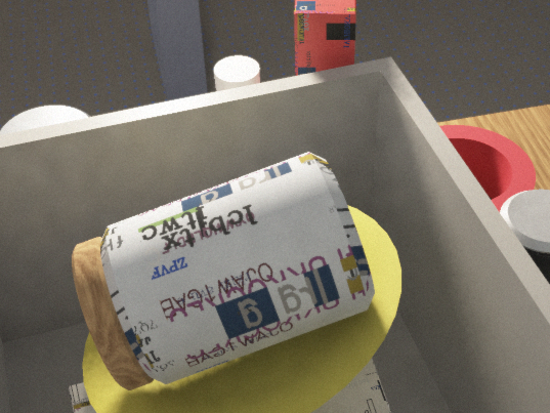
Prompt: Between the jar located at (222, 273) and the spot at pixel (13, 34), which is at greater depth?
Response: The spot at pixel (13, 34).

Prompt: In this picture, how far from the camera is the spot at pixel (392, 138) (centimetres)?
Response: Approximately 58.1 centimetres.

Prompt: If I drew a straight line from the jar located at (222, 273) to the spot at pixel (267, 149), how long would it be (centimetres)?
Response: Approximately 19.0 centimetres.

Prompt: What's the depth of the spot at pixel (6, 75) in this frame (centimetres)?
Response: Approximately 219.9 centimetres.

Prompt: What's the distance to the spot at pixel (13, 94) from the camera position (centimetres)?
Response: Approximately 214.0 centimetres.

